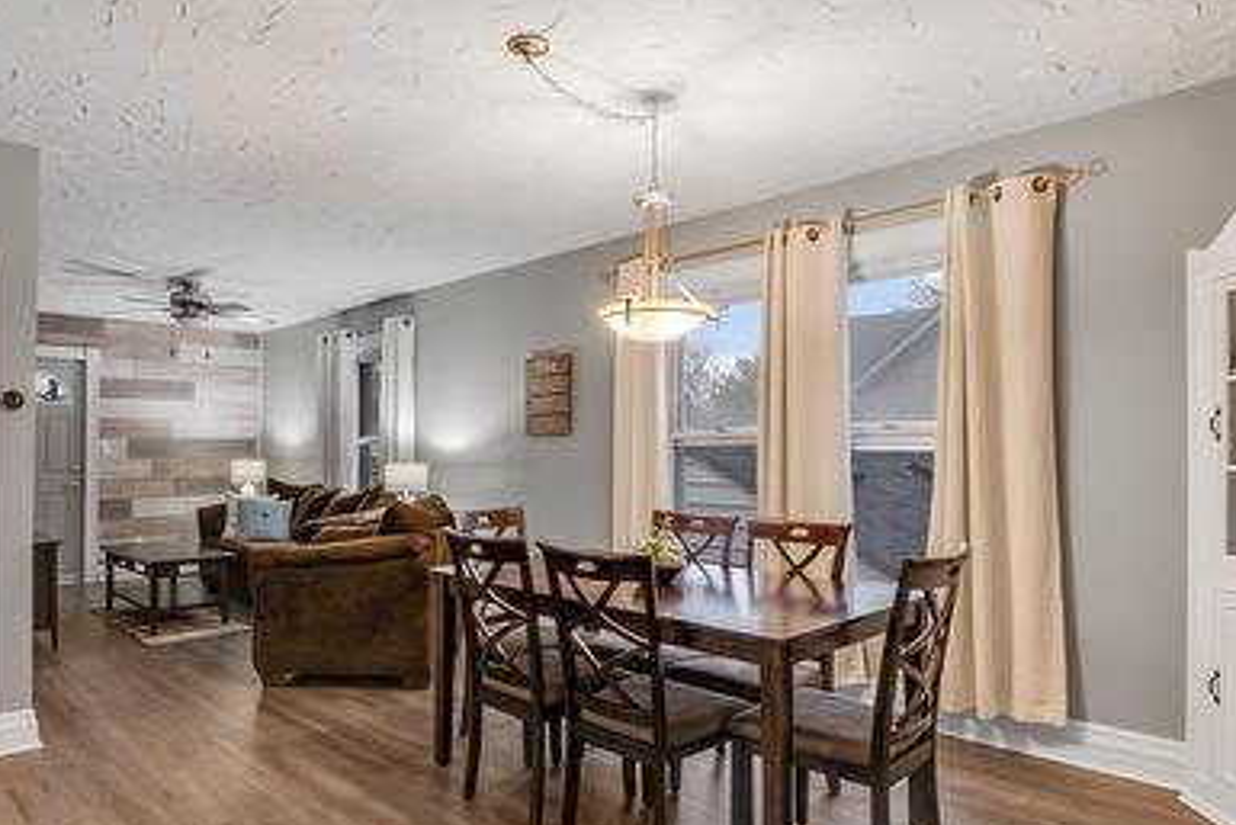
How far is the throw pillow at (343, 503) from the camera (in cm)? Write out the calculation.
Opposite edges: (321, 515), (365, 491)
Actual span ~ 39.8 cm
Apparent span = sqrt((365 - 321)**2 + (515 - 491)**2) = 50 px
Focal length ~ 820 px
Depth = focal length * actual span / apparent span = 820 * 39.8 / 50 = 652.7 cm
